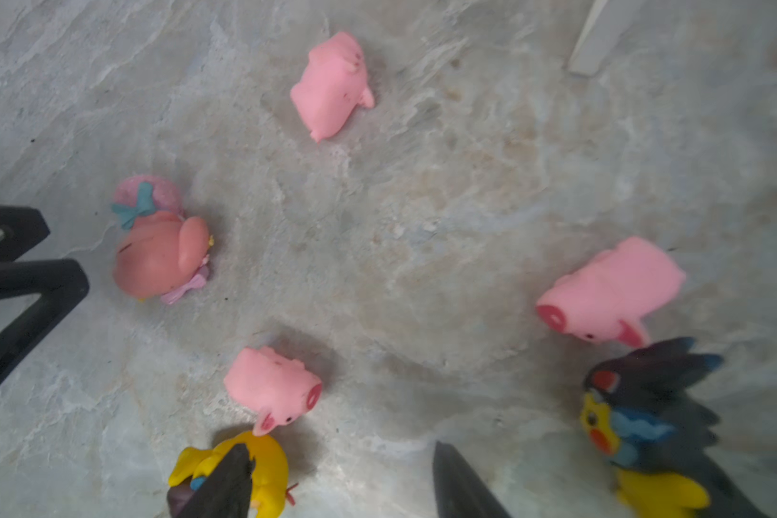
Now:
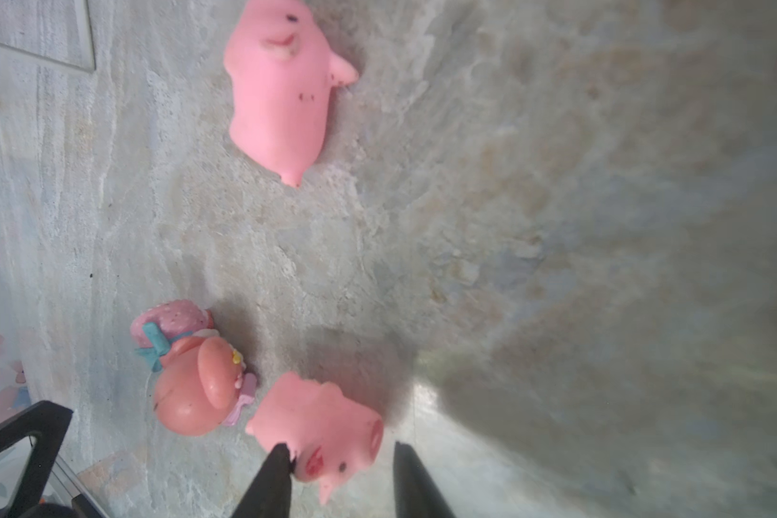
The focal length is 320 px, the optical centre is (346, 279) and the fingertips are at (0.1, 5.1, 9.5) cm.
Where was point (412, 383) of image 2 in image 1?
[342, 291]
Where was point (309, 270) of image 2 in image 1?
[294, 203]
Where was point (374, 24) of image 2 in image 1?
[390, 88]
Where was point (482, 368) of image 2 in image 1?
[388, 287]
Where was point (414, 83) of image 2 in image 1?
[400, 125]
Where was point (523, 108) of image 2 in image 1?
[446, 160]
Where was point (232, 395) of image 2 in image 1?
[196, 267]
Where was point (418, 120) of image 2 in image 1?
[396, 143]
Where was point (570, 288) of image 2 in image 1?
[443, 251]
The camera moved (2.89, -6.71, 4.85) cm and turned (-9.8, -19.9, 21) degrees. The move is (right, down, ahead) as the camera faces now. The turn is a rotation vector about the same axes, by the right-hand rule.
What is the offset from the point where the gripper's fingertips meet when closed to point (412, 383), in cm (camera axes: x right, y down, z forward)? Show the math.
Match in image 1: (342, 291)
Lens distortion: small
Without the rotation = (342, 291) rotated by (9.8, 19.9, -21) degrees = (450, 215)
Parallax in y = 215 − 383 = -168 px
Pixels from centre = 215 − 279 = -64 px
Depth = (focal length × move down − pixels from centre × move ahead) / parallax = (320 × (-6.71) − (-64) × 4.85) / (-168) = (-2147.2 − (-310.4)) / (-168) = -1836.8 / (-168) = 10.9 cm
Right of the camera ≈ 2.3 cm
Down from the camera ≈ 3.3 cm
Offset = (right, down, depth) − fingertips = (2.3, 3.3, 10.9) − (0.1, 5.1, 9.5) = (2.2, -1.8, 1.4) cm
Between the fingers? no
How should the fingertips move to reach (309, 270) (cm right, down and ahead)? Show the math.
Match in image 1: (294, 203)
Lens distortion: small
Without the rotation = (294, 203) rotated by (9.8, 19.9, -21) degrees = (369, 149)
Parallax in y = 149 − 270 = -121 px
Pixels from centre = 149 − 279 = -130 px
Depth = (focal length × move down − pixels from centre × move ahead) / parallax = (320 × (-6.71) − (-130) × 4.85) / (-121) = (-2147.2 − (-630.5)) / (-121) = -1516.7 / (-121) = 12.5 cm
Right of the camera = (x − centre x) × depth / focal length = (309 − 346) × 12.5 / 320 = -1.4 cm
Down from the camera = (y − centre y) × depth / focal length = (270 − 279) × 12.5 / 320 = -0.4 cm
Offset = (right, down, depth) − fingertips = (-1.4, -0.4, 12.5) − (0.1, 5.1, 9.5) = (-1.5, -5.5, 3.0) cm
Between the fingers? no
